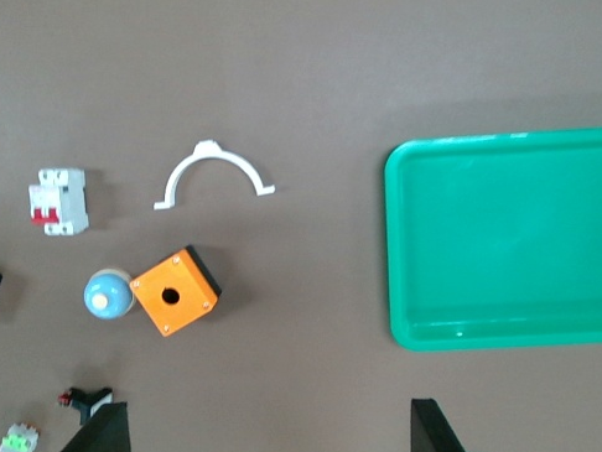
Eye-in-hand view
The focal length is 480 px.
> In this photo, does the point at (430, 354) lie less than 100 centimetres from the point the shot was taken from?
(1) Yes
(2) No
1
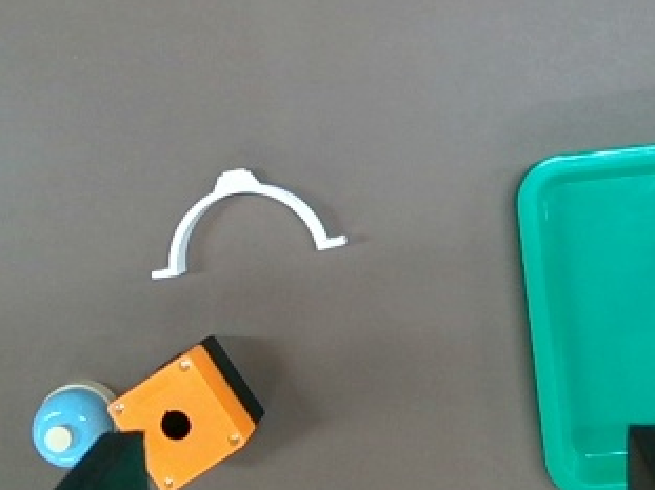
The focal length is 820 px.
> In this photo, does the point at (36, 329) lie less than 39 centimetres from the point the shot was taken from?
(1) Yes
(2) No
2
